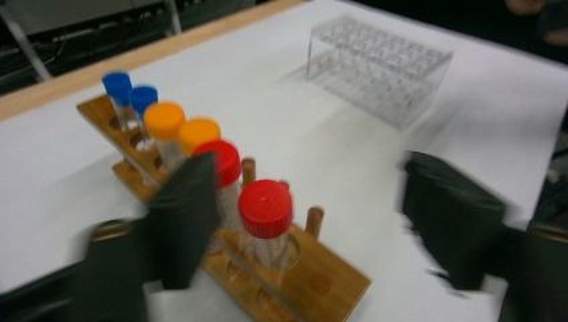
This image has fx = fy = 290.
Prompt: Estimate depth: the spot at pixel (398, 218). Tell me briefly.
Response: Roughly 10.3 inches.

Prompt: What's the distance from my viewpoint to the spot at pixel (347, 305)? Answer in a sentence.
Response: Its depth is about 5.1 inches.

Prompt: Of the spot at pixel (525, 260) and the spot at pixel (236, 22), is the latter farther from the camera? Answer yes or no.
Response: yes

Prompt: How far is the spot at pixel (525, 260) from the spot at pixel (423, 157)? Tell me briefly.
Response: About 1.5 inches apart.

